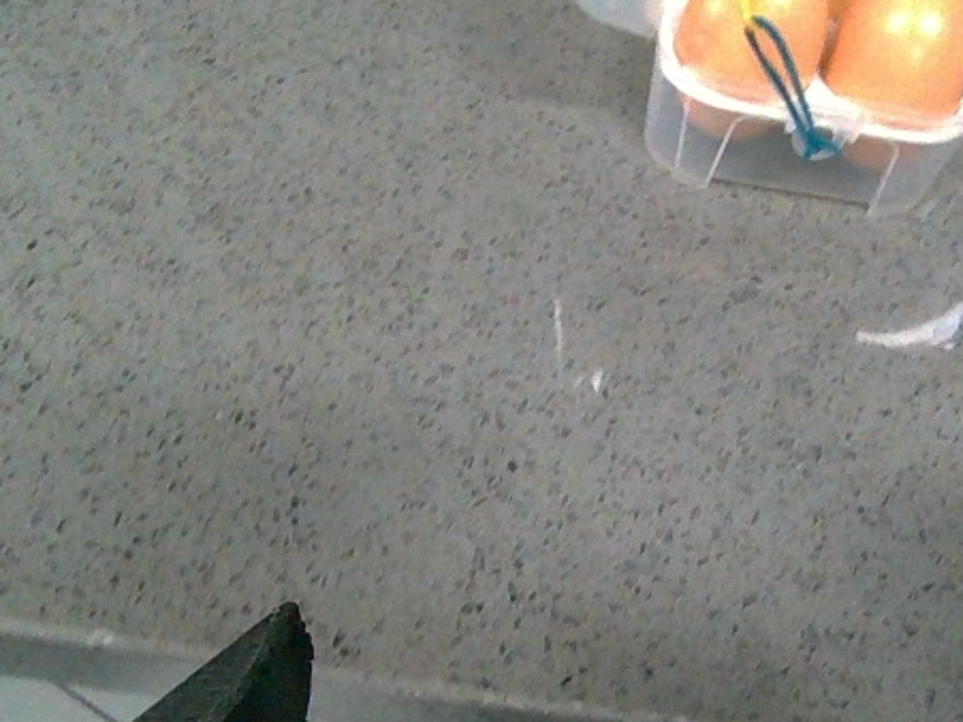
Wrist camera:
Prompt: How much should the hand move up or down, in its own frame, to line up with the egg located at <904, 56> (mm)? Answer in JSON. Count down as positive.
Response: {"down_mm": -46}

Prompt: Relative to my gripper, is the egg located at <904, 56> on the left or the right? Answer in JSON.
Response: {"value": "right"}

